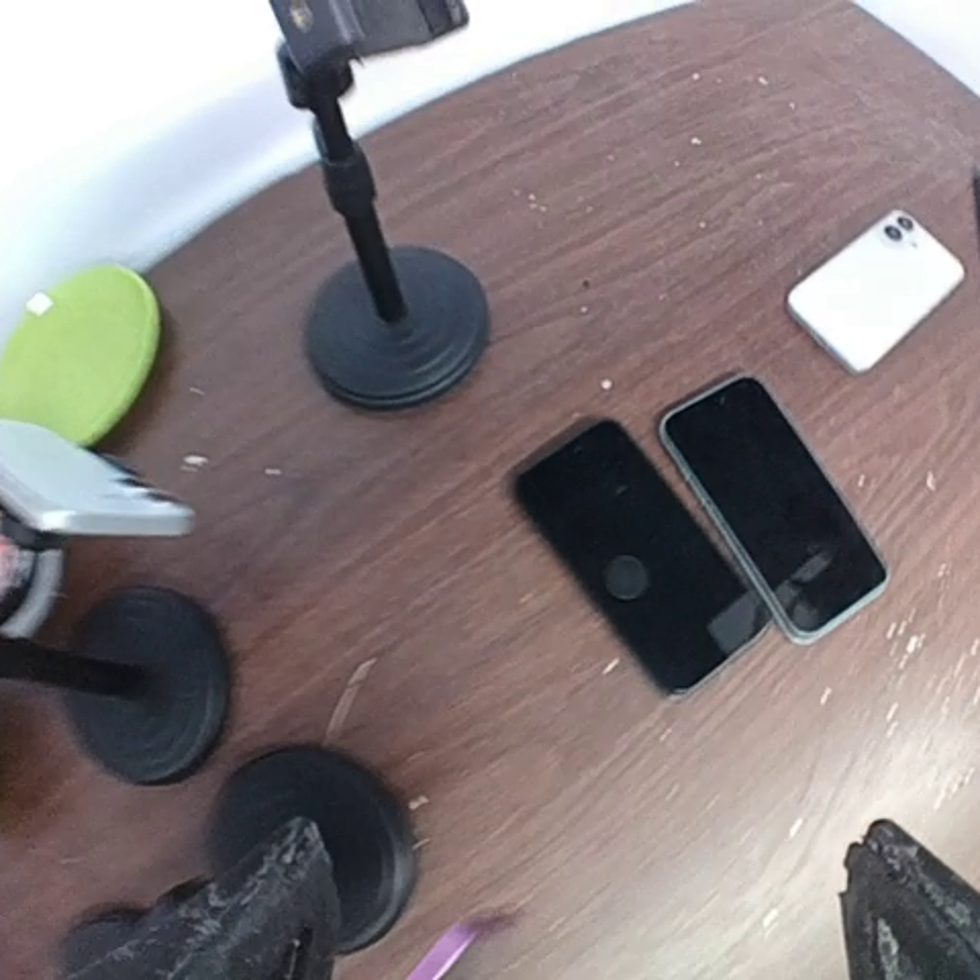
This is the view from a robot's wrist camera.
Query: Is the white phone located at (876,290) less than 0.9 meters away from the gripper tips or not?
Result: yes
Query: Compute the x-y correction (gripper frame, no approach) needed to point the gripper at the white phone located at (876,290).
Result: right 0.191 meters, up 0.050 meters
